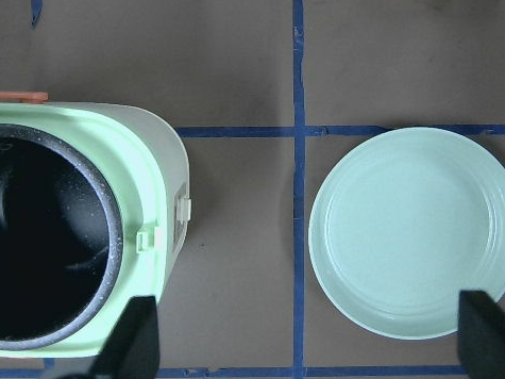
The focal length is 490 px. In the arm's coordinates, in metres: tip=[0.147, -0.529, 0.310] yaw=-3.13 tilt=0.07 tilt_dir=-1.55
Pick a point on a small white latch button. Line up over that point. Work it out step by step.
Small white latch button: pixel (182, 210)
Where the gripper would land: (282, 178)
Offset right in the picture ≈ -0.079 m
Offset up in the picture ≈ -0.010 m
Picture right, in the arm's axes = (cos(yaw), sin(yaw)) = (cos(-3.13), sin(-3.13)) = (-1.000, -0.012)
Picture up, in the arm's axes = (-sin(yaw), cos(yaw)) = (0.012, -1.000)
Move = offset right · picture right + offset up · picture up = -0.079 · (-1.000, -0.012) + (-0.010) · (0.012, -1.000) = (0.079, 0.011) m
Goal = tip + move = (0.147, -0.529) + (0.079, 0.011) = (0.226, -0.518) m
Distance to move = √(0.079² + 0.011²) = 0.080 m
Lined up already (within 0.02 m)? 0.080 ≥ 0.02, so no
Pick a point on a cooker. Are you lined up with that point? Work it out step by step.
Cooker: pixel (154, 157)
Where the gripper would land: (282, 178)
Offset right in the picture ≈ -0.086 m
Offset up in the picture ≈ 0.036 m
Picture right, in the arm's axes = (cos(yaw), sin(yaw)) = (cos(-3.13), sin(-3.13)) = (-1.000, -0.012)
Picture up, in the arm's axes = (-sin(yaw), cos(yaw)) = (0.012, -1.000)
Move = offset right · picture right + offset up · picture up = -0.086 · (-1.000, -0.012) + 0.036 · (0.012, -1.000) = (0.086, -0.035) m
Goal = tip + move = (0.147, -0.529) + (0.086, -0.035) = (0.233, -0.564) m
Distance to move = √(0.086² + (-0.035)²) = 0.093 m
Lined up (within 0.02 m)? 0.093 ≥ 0.02, so no
